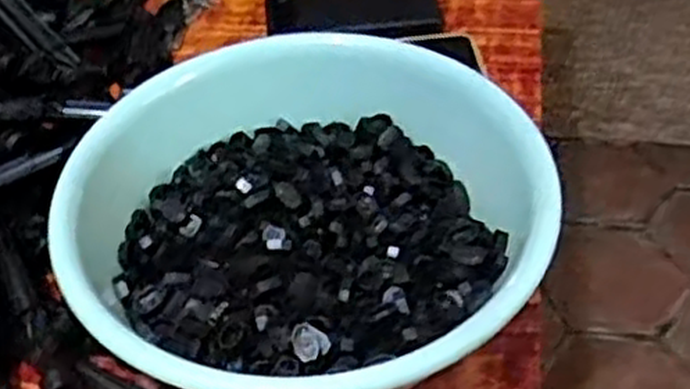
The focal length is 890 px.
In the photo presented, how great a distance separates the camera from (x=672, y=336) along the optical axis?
1.306m

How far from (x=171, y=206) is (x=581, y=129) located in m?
1.138

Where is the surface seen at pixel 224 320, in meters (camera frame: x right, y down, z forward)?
(-0.072, 0.075, 0.525)

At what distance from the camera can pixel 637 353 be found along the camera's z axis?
1295 millimetres

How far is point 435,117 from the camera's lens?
61.8 cm

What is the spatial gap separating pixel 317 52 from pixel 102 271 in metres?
0.209

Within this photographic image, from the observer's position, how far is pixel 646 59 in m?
1.663

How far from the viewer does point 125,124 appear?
0.579 meters

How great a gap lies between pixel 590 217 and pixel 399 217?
0.938 m

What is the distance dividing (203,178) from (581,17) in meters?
1.260

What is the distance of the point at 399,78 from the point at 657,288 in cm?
90.1

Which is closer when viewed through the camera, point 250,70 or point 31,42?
point 250,70

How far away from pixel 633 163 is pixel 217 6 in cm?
95.4

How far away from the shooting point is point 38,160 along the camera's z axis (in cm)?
60.6

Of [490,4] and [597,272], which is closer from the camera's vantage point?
[490,4]

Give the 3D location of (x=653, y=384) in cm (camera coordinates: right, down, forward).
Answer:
(42.8, 26.4, 124.8)

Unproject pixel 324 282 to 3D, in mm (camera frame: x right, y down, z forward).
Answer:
(-14, 57, 570)

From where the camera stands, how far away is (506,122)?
0.572m

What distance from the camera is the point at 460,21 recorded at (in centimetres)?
80.9

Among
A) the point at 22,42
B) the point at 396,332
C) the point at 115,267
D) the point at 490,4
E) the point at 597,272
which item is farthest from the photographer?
the point at 597,272

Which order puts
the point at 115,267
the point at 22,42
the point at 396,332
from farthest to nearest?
the point at 22,42, the point at 115,267, the point at 396,332

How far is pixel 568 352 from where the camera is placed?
4.241 feet

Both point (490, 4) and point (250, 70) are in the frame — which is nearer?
point (250, 70)
